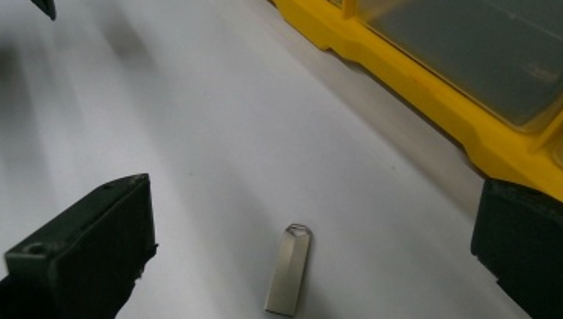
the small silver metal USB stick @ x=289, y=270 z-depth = 0.145 m
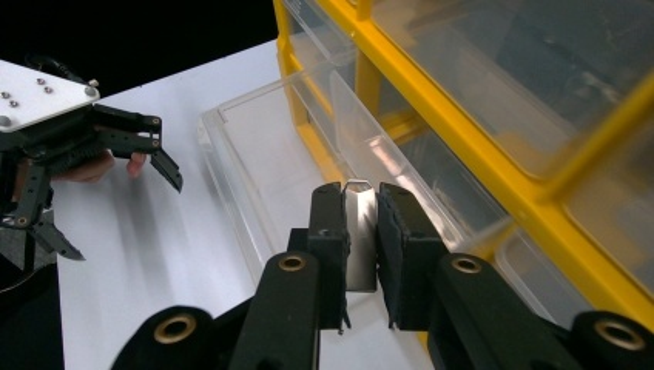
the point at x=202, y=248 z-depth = 0.344 m
